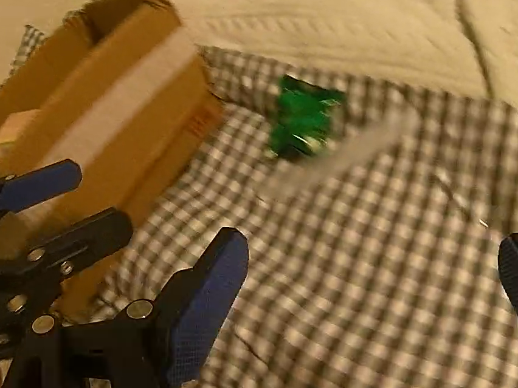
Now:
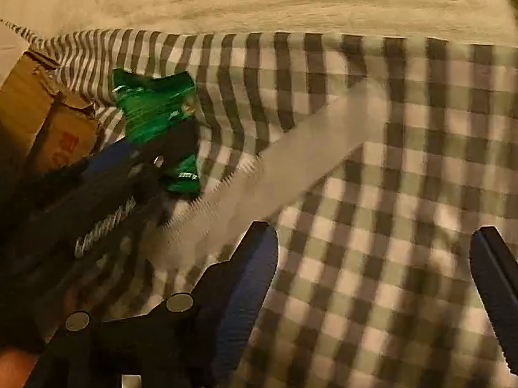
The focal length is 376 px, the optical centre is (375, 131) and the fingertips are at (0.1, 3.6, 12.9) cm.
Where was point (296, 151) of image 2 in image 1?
[366, 138]
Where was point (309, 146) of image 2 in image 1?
[374, 136]
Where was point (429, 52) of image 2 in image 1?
[441, 97]
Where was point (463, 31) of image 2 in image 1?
[459, 89]
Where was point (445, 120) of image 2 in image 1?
[445, 128]
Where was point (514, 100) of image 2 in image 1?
[479, 122]
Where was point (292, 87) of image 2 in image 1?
[370, 105]
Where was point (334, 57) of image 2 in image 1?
[395, 93]
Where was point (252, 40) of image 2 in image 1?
[349, 77]
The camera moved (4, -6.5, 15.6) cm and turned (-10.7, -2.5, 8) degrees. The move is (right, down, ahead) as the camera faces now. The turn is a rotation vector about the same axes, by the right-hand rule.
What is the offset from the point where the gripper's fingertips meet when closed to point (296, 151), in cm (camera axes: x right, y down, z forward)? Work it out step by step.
In image 1: (366, 138)
Lens distortion: small
Without the rotation = (366, 138) rotated by (10.7, 2.5, -8) degrees = (379, 67)
Shift in y = 67 − 151 = -84 px
Pixels from centre = 67 − 131 = -64 px
Depth = (focal length × move down − pixels from centre × move ahead) / shift = (376 × (-6.5) − (-64) × 15.6) / (-84) = (-2444 − (-998.4)) / (-84) = -1445.6 / (-84) = 17.2 cm
Right of the camera = (x − centre x) × depth / focal length = (296 − 375) × 17.2 / 376 = -3.6 cm
Down from the camera = (y − centre y) × depth / focal length = (151 − 131) × 17.2 / 376 = 0.9 cm
From the fingertips = (right, down, depth) − fingertips = (-3.6, 0.9, 17.2) − (0.1, 3.6, 12.9) = (-3.7, -2.7, 4.3) cm
Between the fingers? no
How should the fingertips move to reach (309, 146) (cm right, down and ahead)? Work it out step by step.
In image 1: (374, 136)
Lens distortion: small
Without the rotation = (374, 136) rotated by (10.7, 2.5, -8) degrees = (386, 64)
Shift in y = 64 − 146 = -82 px
Pixels from centre = 64 − 131 = -67 px
Depth = (focal length × move down − pixels from centre × move ahead) / shift = (376 × (-6.5) − (-67) × 15.6) / (-82) = (-2444 − (-1045.2)) / (-82) = -1398.8 / (-82) = 17.1 cm
Right of the camera = (x − centre x) × depth / focal length = (309 − 375) × 17.1 / 376 = -3.0 cm
Down from the camera = (y − centre y) × depth / focal length = (146 − 131) × 17.1 / 376 = 0.7 cm
From the fingertips = (right, down, depth) − fingertips = (-3.0, 0.7, 17.1) − (0.1, 3.6, 12.9) = (-3.1, -2.9, 4.2) cm
Between the fingers? no
